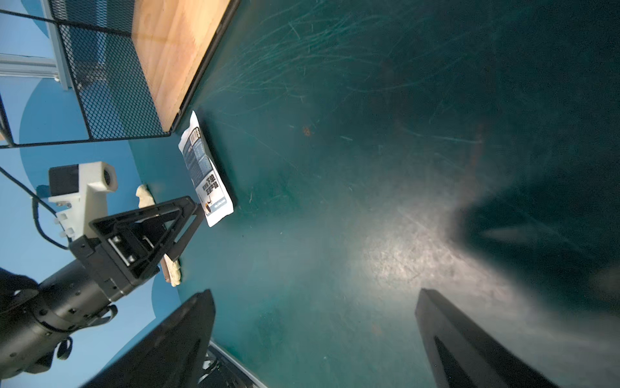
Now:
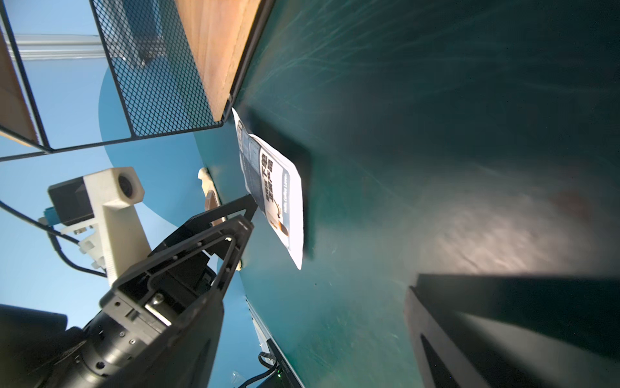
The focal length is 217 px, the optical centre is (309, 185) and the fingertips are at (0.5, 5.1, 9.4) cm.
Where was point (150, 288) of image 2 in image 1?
[115, 229]
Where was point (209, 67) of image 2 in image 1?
[162, 90]
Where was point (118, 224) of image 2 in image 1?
[93, 202]
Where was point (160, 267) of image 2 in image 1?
[125, 218]
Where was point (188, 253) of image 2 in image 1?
[147, 213]
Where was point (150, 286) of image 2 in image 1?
[115, 228]
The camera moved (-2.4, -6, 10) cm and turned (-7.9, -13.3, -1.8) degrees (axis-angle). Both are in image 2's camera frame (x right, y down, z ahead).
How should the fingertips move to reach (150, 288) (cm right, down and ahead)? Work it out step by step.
Match in image 1: (115, 229)
Lens distortion: small
Corrected for the turn = (115, 229) rotated by (7.9, 13.3, 1.8) degrees = (193, 190)
Disparity in y = 190 - 288 = -98 px
Pixels from centre = 190 - 185 = 5 px
Depth = (focal length * move down - pixels from centre * move ahead) / disparity = (217 * (-6) - 5 * 10) / (-98) = (-1302 - 50) / (-98) = -1352 / (-98) = 13.8 cm
Right of the camera ≈ -10.1 cm
Down from the camera ≈ 6.1 cm
From the fingertips = (right, down, depth) - fingertips = (-10.1, 6.1, 13.8) - (0.5, 5.1, 9.4) = (-10.6, 1.0, 4.4) cm
If I closed now, would that point be between the fingertips? no
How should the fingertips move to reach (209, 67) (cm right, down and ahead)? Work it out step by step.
Match in image 1: (162, 90)
Lens distortion: small, but non-square pixels can throw off triangulation
Depth by eye ≈ 22.2 cm
Right of the camera ≈ -10.3 cm
Down from the camera ≈ -11.2 cm
From the fingertips = (right, down, depth) - fingertips = (-10.3, -11.2, 22.2) - (0.5, 5.1, 9.4) = (-10.8, -16.3, 12.8) cm
If I closed now, would that point be between the fingertips? no
